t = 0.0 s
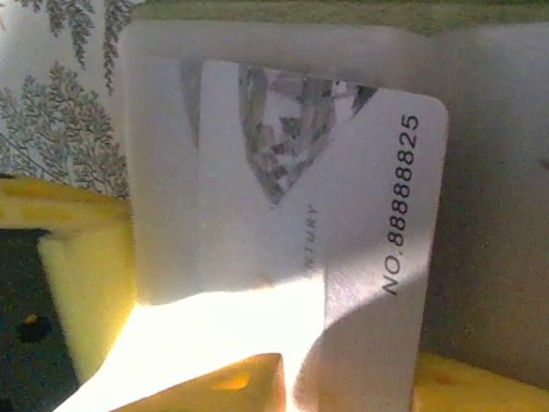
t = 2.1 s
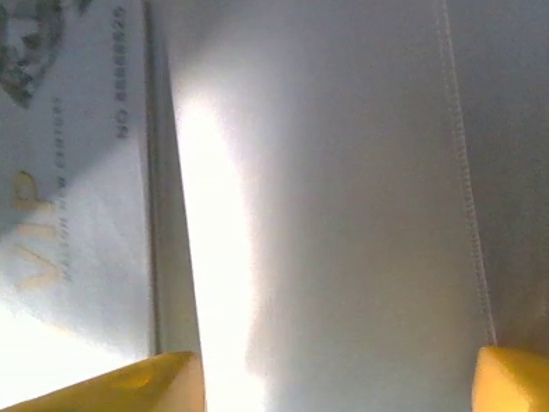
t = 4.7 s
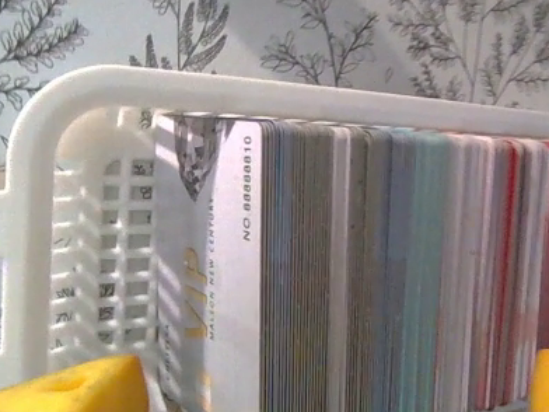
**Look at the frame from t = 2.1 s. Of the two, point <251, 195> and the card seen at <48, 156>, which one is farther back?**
card seen at <48, 156>

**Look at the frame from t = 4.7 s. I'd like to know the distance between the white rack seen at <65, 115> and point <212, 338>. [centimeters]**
6.7

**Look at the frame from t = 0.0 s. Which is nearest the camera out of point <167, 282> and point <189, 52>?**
point <189, 52>

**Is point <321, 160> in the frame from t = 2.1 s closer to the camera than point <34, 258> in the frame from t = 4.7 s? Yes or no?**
Yes

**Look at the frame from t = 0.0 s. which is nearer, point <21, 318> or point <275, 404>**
point <275, 404>

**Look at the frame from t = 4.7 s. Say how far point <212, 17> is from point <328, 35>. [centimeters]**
4.1

